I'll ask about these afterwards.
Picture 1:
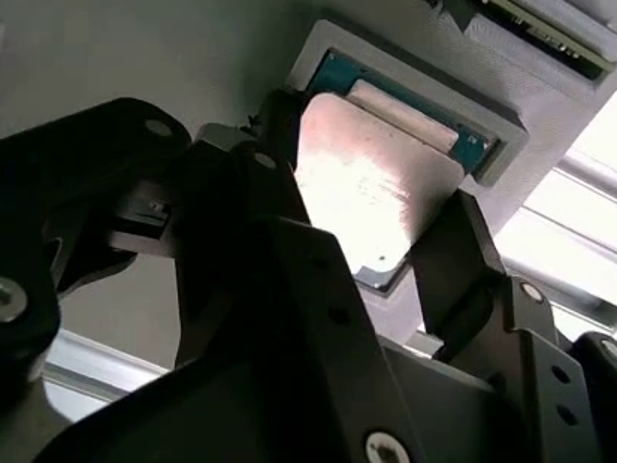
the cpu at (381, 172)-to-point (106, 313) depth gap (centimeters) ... 5
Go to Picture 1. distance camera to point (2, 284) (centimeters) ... 7
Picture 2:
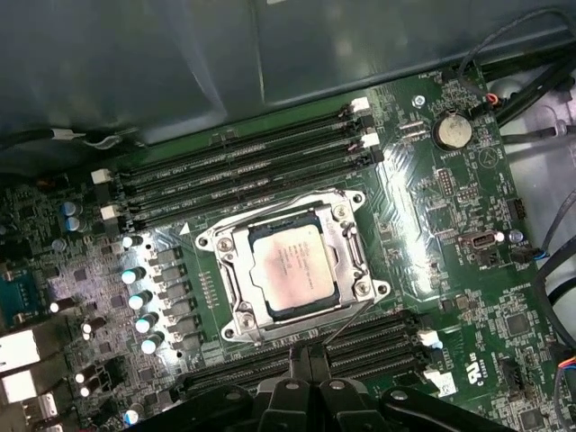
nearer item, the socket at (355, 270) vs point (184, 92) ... point (184, 92)
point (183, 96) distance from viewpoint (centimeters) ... 16
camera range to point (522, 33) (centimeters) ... 20
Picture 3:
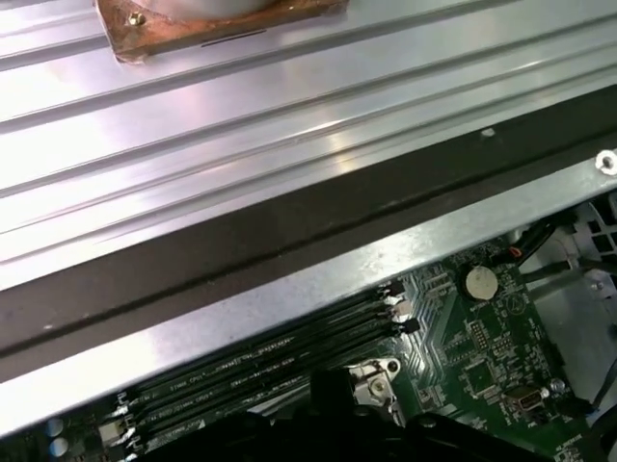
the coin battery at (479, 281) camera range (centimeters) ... 22
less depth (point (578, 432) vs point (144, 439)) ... point (144, 439)
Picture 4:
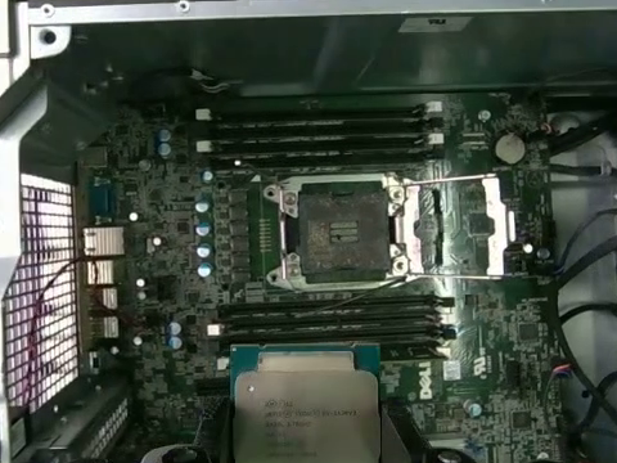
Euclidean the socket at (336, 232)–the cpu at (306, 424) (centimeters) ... 20
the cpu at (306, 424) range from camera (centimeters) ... 15
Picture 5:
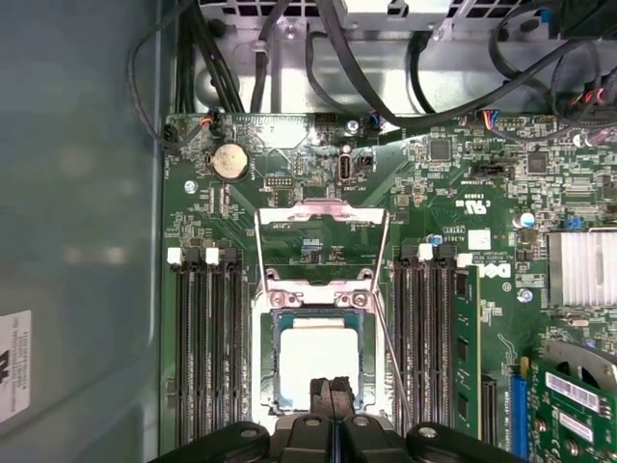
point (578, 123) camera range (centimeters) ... 21
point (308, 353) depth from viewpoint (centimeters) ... 21
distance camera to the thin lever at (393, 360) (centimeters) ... 22
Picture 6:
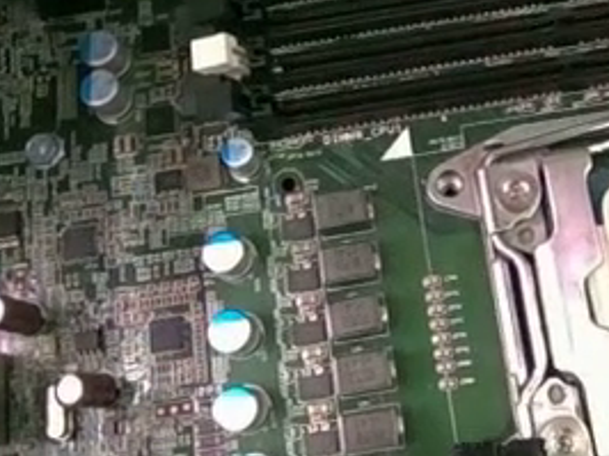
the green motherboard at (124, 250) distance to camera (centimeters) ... 19
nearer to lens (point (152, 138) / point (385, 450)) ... point (385, 450)
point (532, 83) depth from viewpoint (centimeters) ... 18
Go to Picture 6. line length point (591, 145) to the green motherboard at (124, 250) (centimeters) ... 10
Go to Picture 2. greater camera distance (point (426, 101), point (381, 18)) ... point (426, 101)
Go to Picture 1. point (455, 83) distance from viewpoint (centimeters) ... 14
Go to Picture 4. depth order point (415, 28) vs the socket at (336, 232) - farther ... socket at (336, 232)
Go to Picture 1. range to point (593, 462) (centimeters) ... 8
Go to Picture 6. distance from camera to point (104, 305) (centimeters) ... 19
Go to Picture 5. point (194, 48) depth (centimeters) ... 24
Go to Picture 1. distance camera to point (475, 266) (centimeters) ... 13
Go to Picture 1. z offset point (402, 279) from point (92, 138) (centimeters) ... 7
